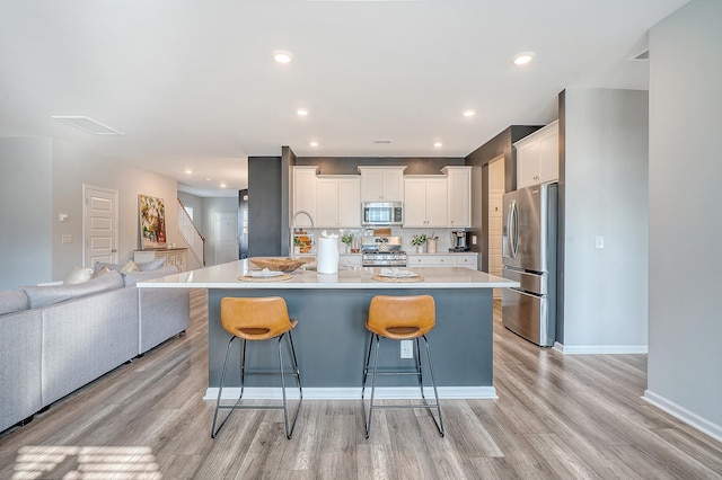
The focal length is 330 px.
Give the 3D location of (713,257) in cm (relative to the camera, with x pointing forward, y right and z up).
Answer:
(196, 212, -11)

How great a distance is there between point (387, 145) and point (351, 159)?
924mm

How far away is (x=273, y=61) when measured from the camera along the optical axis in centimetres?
271

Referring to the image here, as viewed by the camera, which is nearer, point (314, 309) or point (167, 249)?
point (314, 309)

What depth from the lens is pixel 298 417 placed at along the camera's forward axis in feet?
7.16

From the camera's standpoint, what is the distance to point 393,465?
1.71 meters

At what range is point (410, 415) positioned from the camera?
2219mm

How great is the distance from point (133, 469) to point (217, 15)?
2.72 meters

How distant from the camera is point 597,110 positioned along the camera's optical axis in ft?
10.9

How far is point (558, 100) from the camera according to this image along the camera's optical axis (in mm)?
3438

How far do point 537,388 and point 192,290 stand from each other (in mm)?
6420

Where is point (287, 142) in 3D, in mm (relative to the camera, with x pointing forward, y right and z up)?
(4992, -1131, 1493)

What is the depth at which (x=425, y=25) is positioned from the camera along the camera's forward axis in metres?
2.26

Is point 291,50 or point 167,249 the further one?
point 167,249

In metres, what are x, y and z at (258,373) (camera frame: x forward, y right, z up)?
(2.45, -0.77, -1.00)

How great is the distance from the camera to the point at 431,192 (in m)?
5.75

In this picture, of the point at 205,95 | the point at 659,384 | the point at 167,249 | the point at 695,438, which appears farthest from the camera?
the point at 167,249

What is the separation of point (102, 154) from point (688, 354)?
318 inches

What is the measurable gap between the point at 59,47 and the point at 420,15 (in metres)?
2.74

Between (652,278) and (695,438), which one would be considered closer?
(695,438)

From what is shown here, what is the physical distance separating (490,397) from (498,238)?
3725 mm

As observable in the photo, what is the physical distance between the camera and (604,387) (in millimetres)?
2598

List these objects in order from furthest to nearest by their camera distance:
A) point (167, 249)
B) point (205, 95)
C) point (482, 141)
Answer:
point (167, 249), point (482, 141), point (205, 95)
